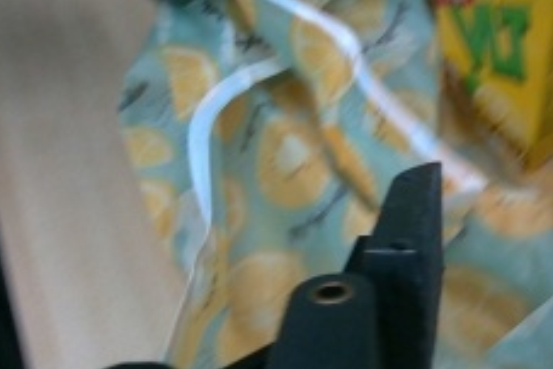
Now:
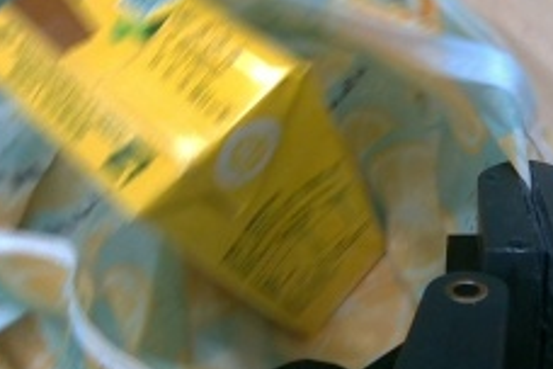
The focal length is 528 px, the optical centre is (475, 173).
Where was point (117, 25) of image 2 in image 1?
out of view
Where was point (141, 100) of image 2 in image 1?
out of view
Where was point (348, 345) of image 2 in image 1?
out of view
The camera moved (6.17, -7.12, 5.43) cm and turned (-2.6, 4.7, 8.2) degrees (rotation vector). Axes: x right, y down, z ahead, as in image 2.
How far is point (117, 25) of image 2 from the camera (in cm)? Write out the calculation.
Match in image 1: out of view, so can't triangulate
Estimated depth ≈ 10.3 cm
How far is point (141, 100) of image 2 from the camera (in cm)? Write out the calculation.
Match in image 1: out of view, so can't triangulate
Estimated depth ≈ 9.7 cm
